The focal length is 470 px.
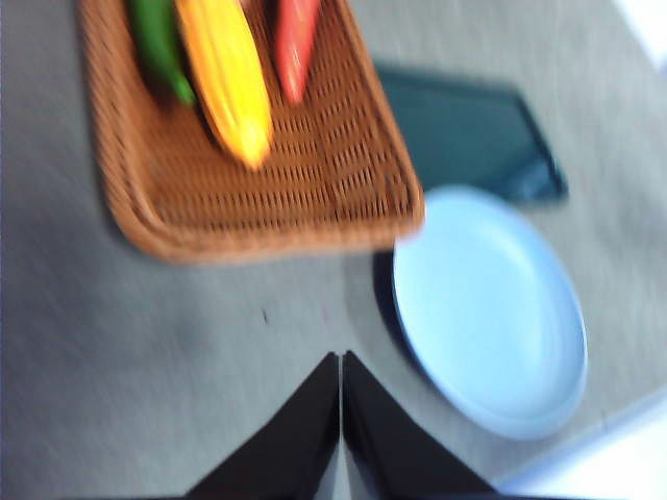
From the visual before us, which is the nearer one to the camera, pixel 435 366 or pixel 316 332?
pixel 316 332

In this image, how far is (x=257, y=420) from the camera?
277 millimetres

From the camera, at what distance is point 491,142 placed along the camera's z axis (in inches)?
20.25

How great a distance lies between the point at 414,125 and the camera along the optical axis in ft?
1.513

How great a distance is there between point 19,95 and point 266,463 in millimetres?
309

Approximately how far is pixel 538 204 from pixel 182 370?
40.5 centimetres

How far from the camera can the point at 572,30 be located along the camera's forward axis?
77.8 cm

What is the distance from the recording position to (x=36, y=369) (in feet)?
0.773

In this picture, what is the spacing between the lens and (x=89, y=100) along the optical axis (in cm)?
30.8

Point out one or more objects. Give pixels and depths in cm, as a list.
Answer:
- green vegetable [159, 47]: 31.0 cm
- basket [262, 177]: 33.6 cm
- plate [490, 314]: 40.8 cm

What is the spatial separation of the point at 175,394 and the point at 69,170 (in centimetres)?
14.7

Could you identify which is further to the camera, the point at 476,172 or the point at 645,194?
the point at 645,194

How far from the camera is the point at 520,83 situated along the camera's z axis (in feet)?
1.996

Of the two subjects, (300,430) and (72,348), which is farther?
(72,348)

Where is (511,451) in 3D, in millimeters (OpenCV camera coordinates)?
(128, 152, 360)

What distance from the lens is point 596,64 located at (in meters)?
0.768

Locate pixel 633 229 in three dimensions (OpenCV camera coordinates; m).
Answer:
(0.365, -0.026, 0.595)

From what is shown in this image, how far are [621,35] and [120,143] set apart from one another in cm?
97.7
